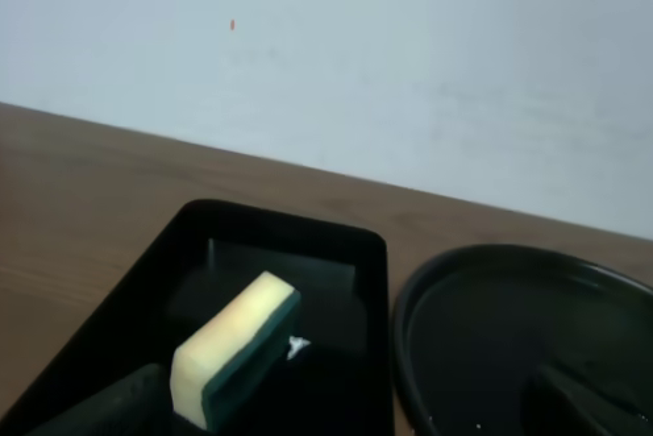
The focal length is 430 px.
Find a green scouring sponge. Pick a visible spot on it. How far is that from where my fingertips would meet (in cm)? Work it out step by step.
Where the fingertips would meet: at (344, 389), depth ≈ 9.5 cm
Green scouring sponge: at (223, 360), depth ≈ 23.5 cm
Ahead = object depth - fingertip depth = 23.5 - 9.5 = 14.0 cm
Right of the fingertips ≈ -6.8 cm
Down from the fingertips ≈ 3.4 cm
Distance = √(ahead² + right² + down²) = √(14.0² + (-6.8)² + 3.4²) = 15.9 cm
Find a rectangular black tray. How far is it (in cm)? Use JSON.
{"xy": [320, 430], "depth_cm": 26.9}
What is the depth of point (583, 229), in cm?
62.0
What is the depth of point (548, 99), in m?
0.543
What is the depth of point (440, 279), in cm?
42.9
